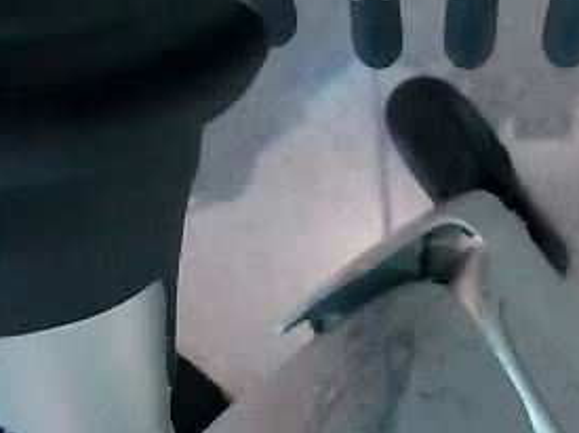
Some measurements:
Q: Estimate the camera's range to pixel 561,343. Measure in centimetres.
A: Approximately 18.2 cm.
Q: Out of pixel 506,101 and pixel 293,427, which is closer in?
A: Pixel 293,427.
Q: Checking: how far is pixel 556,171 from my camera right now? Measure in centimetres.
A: Approximately 49.5 cm.
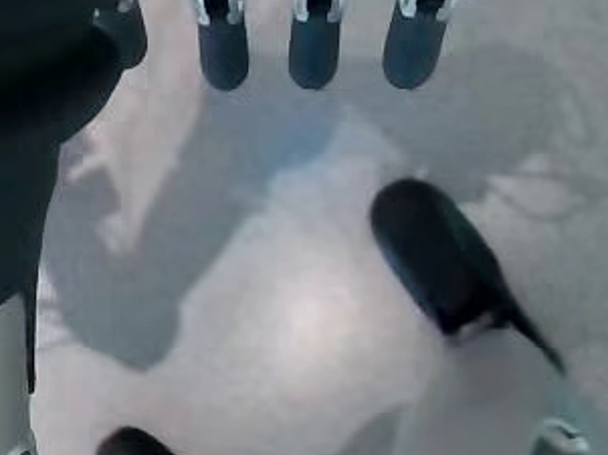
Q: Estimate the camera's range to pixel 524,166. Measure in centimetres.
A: Approximately 51.7 cm.
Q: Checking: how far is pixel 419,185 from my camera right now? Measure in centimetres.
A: Approximately 52.5 cm.
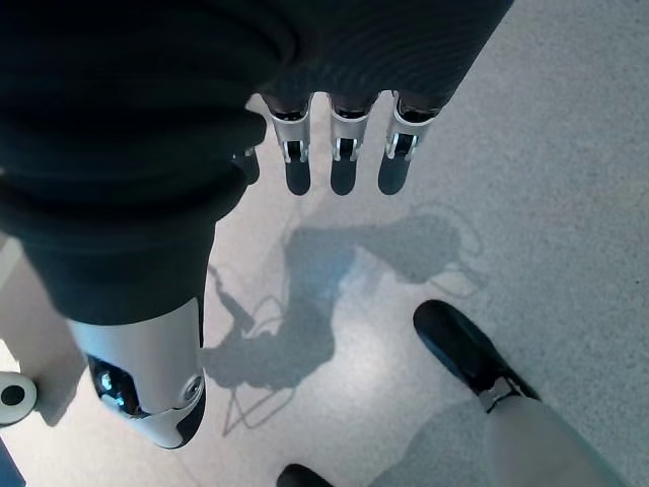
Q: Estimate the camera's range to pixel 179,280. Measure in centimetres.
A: Approximately 8.1 cm.
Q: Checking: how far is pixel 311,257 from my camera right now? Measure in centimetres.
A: Approximately 54.6 cm.
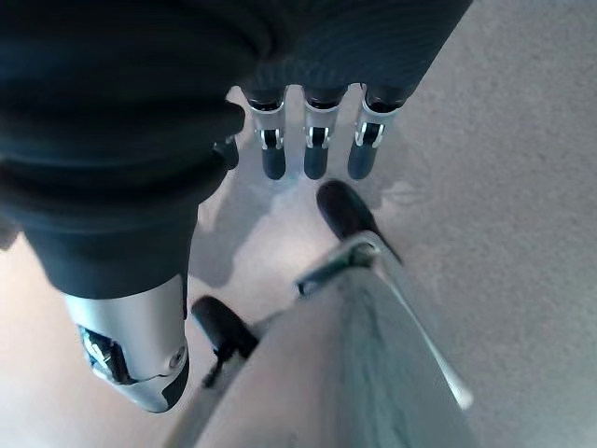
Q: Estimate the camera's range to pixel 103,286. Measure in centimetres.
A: Approximately 7.5 cm.
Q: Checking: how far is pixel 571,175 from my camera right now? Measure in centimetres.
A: Approximately 43.4 cm.
